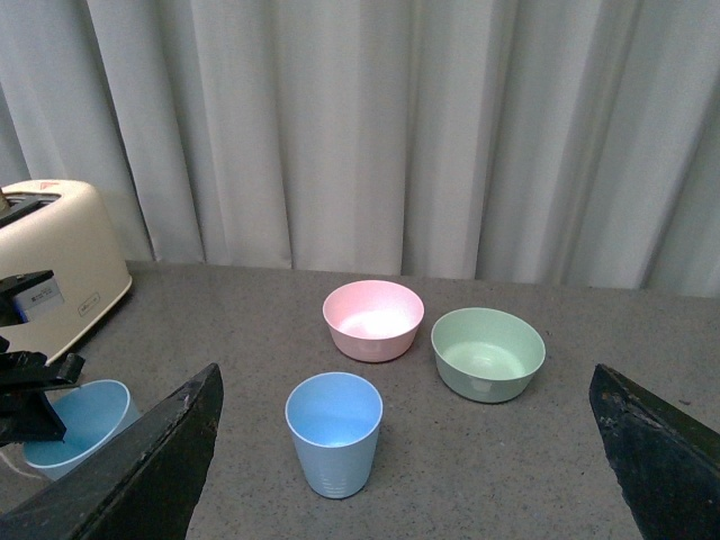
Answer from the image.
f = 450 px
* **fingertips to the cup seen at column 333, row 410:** left: 0.033 meters, down: 0.236 meters and forward: 0.211 meters
